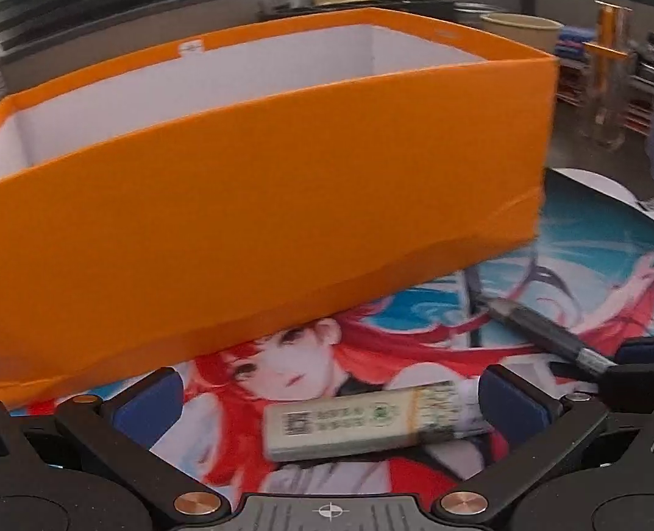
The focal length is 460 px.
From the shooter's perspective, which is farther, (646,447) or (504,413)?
(504,413)

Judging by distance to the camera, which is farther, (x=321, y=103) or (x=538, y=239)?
(x=538, y=239)

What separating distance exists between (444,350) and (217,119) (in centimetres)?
12.8

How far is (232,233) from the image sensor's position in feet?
0.525

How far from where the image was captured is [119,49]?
1.235ft

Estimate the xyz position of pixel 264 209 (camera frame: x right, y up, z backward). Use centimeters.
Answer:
(-2.2, 2.0, -16.0)

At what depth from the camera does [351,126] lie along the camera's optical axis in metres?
0.154

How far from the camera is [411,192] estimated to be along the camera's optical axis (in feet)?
0.590

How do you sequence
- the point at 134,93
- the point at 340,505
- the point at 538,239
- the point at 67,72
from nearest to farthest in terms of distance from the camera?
the point at 340,505, the point at 538,239, the point at 134,93, the point at 67,72

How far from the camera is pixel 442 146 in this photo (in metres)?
0.173

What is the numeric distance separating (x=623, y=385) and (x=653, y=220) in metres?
0.164

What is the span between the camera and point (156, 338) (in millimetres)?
175

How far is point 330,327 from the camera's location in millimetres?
204

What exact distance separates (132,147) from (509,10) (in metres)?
0.632

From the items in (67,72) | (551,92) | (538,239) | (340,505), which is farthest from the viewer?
(67,72)

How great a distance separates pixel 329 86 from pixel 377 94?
18mm

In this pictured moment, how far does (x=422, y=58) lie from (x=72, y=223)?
0.247 meters

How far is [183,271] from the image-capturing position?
161 millimetres

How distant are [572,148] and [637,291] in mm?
183

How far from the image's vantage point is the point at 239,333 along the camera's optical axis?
192mm

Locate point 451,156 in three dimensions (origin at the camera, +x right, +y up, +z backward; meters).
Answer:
(0.051, 0.044, -0.178)

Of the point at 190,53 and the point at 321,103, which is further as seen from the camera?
the point at 190,53

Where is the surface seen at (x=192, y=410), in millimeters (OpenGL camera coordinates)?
(-55, -59, -173)
